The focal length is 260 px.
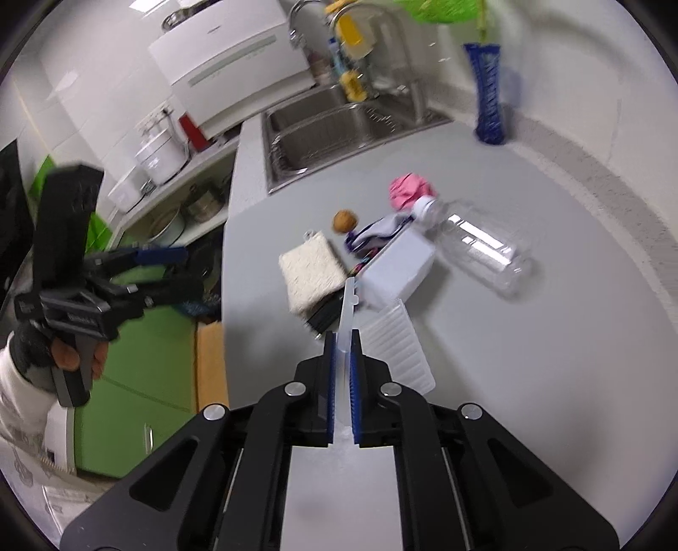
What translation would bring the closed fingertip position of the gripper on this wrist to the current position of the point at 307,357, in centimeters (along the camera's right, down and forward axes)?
(-3.3, 4.6, 12.1)

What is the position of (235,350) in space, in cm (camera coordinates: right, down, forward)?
(-12.2, 9.0, 28.1)

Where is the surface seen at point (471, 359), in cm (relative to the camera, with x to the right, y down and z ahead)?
(11.4, 7.3, 19.6)

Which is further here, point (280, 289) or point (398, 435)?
point (280, 289)

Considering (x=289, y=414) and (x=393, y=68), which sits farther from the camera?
(x=393, y=68)

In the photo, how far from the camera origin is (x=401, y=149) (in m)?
0.409

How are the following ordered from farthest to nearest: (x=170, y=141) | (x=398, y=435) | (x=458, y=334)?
(x=170, y=141) > (x=458, y=334) > (x=398, y=435)

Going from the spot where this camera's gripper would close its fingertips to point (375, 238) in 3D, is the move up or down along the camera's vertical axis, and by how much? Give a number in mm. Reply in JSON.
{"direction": "up", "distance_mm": 72}

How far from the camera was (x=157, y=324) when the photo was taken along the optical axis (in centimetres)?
114.4

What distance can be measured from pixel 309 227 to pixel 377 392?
30.8 cm

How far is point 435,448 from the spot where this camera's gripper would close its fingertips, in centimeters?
8.4

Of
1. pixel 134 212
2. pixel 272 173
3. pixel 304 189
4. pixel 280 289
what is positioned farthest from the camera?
pixel 134 212

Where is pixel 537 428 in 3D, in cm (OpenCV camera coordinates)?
(16.2, 12.6, 13.7)

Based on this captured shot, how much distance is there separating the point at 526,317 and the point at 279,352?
0.251 m

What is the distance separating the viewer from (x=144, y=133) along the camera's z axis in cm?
103.2

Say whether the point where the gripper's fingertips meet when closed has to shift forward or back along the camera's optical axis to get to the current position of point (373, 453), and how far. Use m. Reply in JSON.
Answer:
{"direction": "forward", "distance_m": 0.048}

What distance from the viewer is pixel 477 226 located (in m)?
0.218

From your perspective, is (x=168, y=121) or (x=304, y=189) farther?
(x=168, y=121)

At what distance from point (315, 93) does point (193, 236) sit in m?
1.025

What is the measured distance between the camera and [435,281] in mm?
251

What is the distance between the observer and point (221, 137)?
1.010 metres

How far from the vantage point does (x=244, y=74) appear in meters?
0.777

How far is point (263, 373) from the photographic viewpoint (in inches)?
9.98

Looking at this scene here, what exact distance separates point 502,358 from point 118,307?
11.09 inches

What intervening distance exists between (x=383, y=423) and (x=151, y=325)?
1453 mm

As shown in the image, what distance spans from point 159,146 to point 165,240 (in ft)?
2.030

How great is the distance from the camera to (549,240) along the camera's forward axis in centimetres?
22.5
